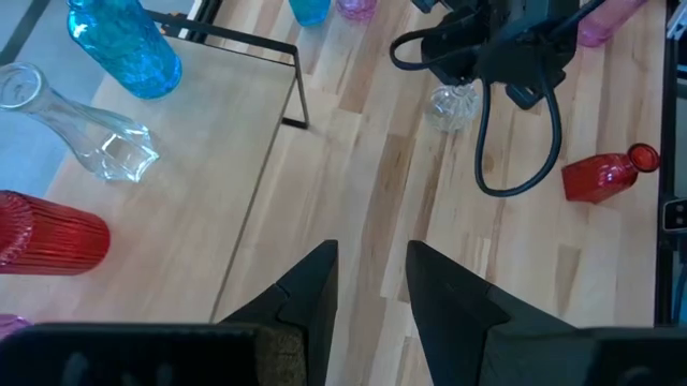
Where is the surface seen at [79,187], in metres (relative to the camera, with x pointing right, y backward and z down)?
(-0.262, -0.340, -0.009)

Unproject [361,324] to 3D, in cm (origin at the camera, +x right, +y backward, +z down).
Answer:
(2.0, -45.1, 16.7)

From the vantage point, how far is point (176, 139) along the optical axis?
0.354m

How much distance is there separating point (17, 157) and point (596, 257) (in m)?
1.874

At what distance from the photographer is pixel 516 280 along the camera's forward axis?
1.537 feet

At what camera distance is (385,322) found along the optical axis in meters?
0.452

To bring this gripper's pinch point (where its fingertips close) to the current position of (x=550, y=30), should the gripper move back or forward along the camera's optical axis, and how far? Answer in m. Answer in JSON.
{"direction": "forward", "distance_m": 0.124}

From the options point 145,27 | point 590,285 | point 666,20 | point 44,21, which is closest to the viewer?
point 145,27

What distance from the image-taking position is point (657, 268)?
47.5 cm

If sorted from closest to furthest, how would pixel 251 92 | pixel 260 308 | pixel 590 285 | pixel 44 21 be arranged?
pixel 260 308, pixel 251 92, pixel 590 285, pixel 44 21

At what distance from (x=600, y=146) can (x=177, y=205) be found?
58.5 centimetres

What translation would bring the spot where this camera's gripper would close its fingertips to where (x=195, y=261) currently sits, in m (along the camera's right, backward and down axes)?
(-0.150, -0.215, 0.042)

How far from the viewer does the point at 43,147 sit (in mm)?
1369

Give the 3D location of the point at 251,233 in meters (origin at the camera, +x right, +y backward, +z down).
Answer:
(-0.129, -0.479, 0.051)

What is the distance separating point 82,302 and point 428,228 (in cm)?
39.8

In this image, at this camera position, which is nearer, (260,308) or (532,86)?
(260,308)

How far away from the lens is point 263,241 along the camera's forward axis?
1.562ft

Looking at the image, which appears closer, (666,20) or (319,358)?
(319,358)

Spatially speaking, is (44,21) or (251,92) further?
(44,21)

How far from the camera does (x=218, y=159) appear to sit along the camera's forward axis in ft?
1.149

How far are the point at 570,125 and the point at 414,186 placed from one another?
0.264m

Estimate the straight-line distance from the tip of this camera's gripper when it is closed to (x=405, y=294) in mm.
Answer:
376

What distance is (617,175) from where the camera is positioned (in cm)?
42.8

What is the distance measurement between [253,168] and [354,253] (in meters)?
0.195

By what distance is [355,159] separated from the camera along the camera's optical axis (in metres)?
0.509

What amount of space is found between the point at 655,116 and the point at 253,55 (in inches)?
23.75

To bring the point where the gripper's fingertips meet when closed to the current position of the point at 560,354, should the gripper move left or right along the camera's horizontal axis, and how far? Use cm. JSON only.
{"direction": "right", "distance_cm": 1.7}
